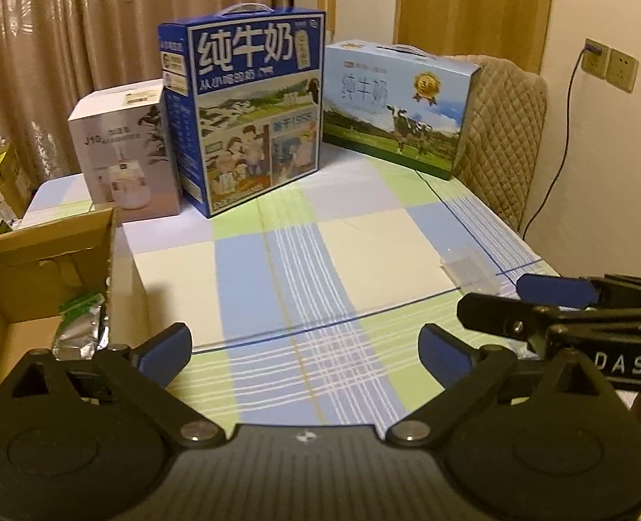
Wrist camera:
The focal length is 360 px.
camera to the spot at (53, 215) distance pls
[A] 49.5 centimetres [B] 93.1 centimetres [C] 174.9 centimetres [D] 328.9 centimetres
[A]
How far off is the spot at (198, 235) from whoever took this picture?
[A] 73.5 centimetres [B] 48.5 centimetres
[B]
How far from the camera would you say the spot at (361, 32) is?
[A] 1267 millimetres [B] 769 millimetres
[B]
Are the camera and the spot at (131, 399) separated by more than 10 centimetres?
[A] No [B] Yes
[A]
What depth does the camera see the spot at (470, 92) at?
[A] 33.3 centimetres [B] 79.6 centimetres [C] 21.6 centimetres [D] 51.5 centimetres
[D]
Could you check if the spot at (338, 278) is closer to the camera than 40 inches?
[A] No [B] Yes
[B]
